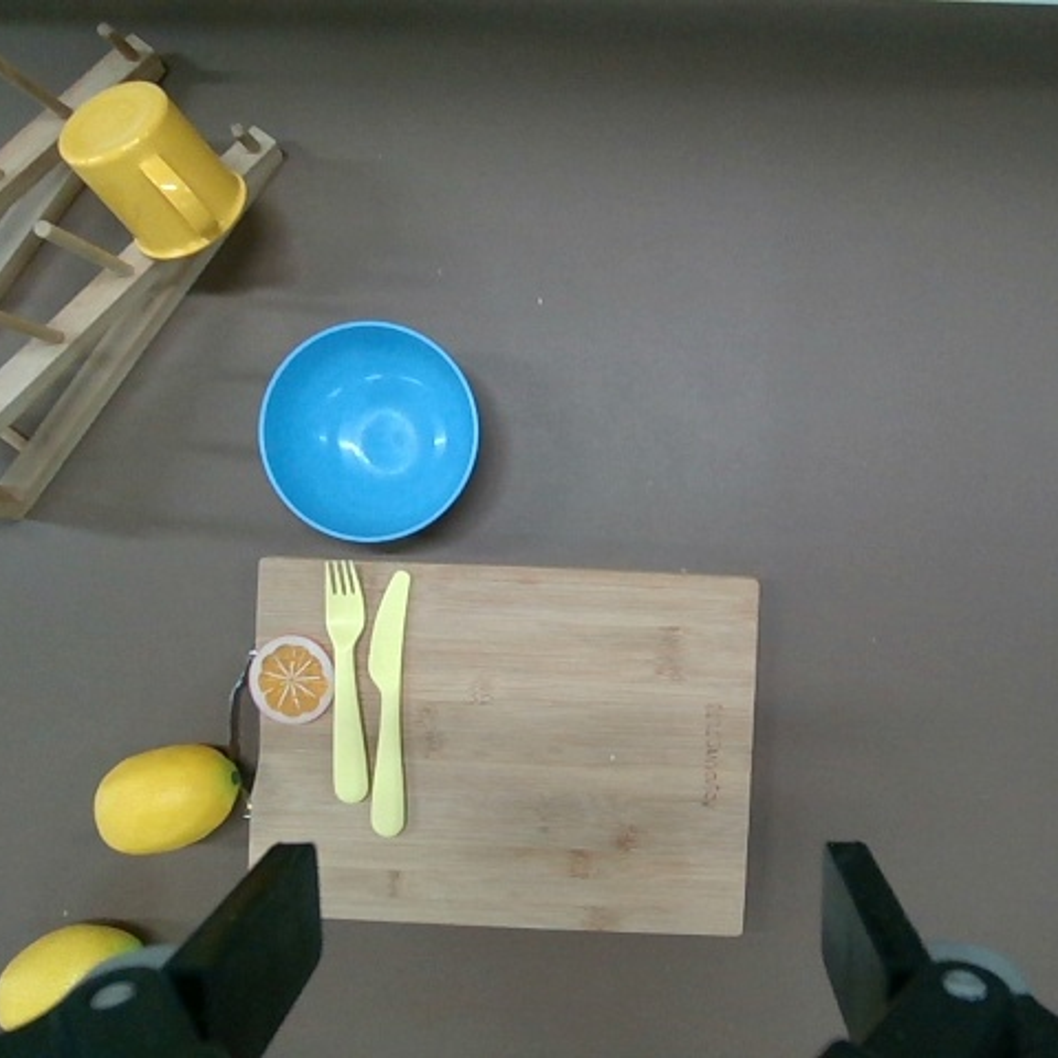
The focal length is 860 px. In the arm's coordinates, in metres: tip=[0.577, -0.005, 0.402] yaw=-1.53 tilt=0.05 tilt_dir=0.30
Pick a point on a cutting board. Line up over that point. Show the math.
Cutting board: at (578, 699)
Spot straight below the gripper: (620, 610)
Gap right in the picture ≈ -0.027 m
Gap up in the picture ≈ -0.059 m
Picture right, in the arm's axes = (cos(yaw), sin(yaw)) = (cos(-1.53), sin(-1.53)) = (0.041, -0.999)
Picture up, in the arm's axes = (-sin(yaw), cos(yaw)) = (0.999, 0.041)
Move = gap right * picture right + gap up * picture up = -0.027 * (0.041, -0.999) + (-0.059) * (0.999, 0.041) = (-0.060, 0.025) m
New position = tip + move = (0.577, -0.005) + (-0.060, 0.025) = (0.517, 0.020) m
Distance to move = sqrt((-0.060)^2 + 0.025^2) = 0.065 m
Lined up before moving (within 0.02 m)? 0.065 >= 0.02, so no
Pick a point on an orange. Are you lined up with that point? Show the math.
Orange: at (289, 673)
Spot straight below the gripper: (620, 610)
Gap right in the picture ≈ -0.217 m
Gap up in the picture ≈ -0.038 m
Picture right, in the arm's axes = (cos(yaw), sin(yaw)) = (cos(-1.53), sin(-1.53)) = (0.041, -0.999)
Picture up, in the arm's axes = (-sin(yaw), cos(yaw)) = (0.999, 0.041)
Move = gap right * picture right + gap up * picture up = -0.217 * (0.041, -0.999) + (-0.038) * (0.999, 0.041) = (-0.047, 0.215) m
New position = tip + move = (0.577, -0.005) + (-0.047, 0.215) = (0.530, 0.210) m
Distance to move = sqrt((-0.047)^2 + 0.215^2) = 0.220 m
Lined up (within 0.02 m)? 0.220 >= 0.02, so no
